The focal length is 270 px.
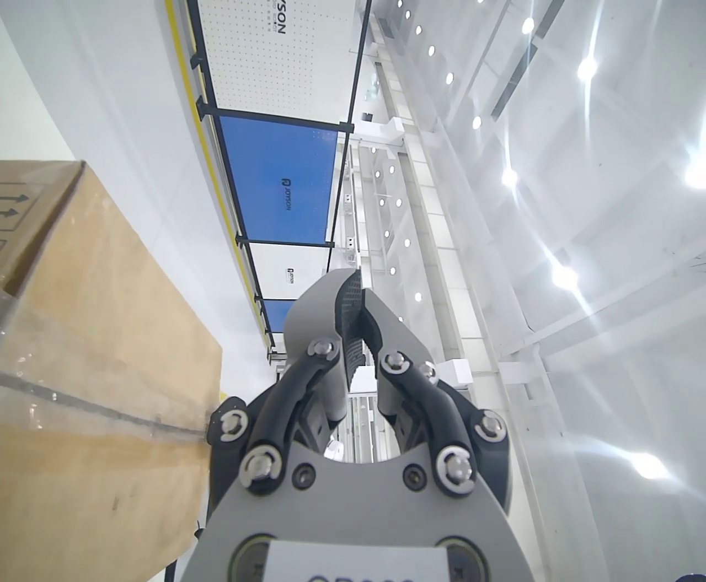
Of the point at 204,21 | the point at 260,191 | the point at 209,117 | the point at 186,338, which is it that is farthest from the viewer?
the point at 260,191

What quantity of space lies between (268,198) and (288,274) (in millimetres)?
1296

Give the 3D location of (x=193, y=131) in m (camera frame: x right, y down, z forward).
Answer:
(-1.188, -1.133, 1.799)

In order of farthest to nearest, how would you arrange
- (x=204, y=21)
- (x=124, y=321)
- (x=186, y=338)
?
(x=204, y=21) > (x=186, y=338) > (x=124, y=321)

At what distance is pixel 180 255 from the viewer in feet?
5.853

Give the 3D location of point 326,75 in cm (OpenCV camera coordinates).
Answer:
(-23.0, -147.1, 173.2)

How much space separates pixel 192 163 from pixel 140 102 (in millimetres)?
623

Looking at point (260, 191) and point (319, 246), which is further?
point (319, 246)

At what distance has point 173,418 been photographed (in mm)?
195

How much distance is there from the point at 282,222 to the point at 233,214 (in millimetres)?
524

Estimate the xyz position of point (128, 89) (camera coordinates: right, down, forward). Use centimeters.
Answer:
(-108.7, -94.6, 112.6)

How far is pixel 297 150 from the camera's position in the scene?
85.68 inches

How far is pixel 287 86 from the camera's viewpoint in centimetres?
177.8

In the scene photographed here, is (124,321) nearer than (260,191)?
Yes

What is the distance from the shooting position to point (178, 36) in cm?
146.1

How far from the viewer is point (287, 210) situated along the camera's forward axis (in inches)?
106.90

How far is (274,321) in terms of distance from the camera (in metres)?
4.834

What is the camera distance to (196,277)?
2028mm

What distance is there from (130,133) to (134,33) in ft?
1.524

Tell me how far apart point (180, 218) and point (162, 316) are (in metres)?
1.940

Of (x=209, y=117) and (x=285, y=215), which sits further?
(x=285, y=215)

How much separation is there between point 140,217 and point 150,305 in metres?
1.564

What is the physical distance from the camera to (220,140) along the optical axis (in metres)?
2.081
